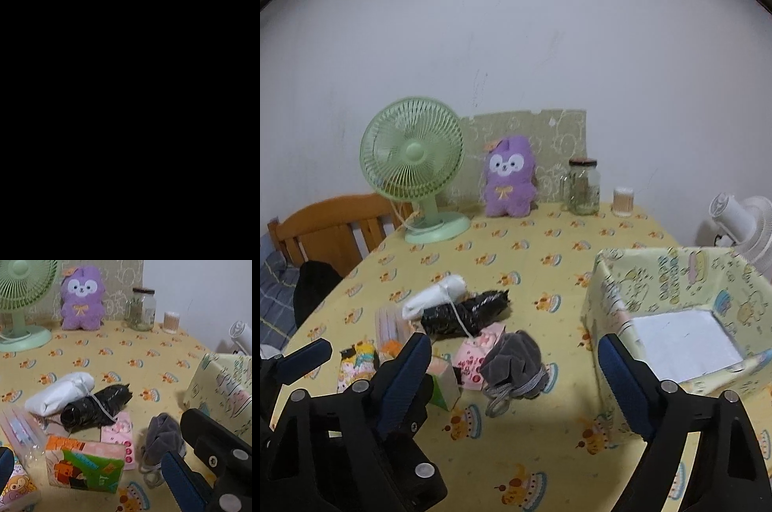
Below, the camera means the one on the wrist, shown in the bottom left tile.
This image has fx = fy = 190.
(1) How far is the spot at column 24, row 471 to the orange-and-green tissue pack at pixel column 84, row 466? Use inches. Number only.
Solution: 2.5
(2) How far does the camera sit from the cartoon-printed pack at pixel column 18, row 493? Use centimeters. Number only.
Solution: 13.5
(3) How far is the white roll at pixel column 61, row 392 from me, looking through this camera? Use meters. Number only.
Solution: 0.231
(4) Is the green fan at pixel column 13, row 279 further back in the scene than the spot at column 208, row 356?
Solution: yes
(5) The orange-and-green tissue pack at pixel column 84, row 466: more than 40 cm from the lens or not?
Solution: no
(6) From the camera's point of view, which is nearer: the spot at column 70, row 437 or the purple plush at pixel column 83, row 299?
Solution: spot at column 70, row 437
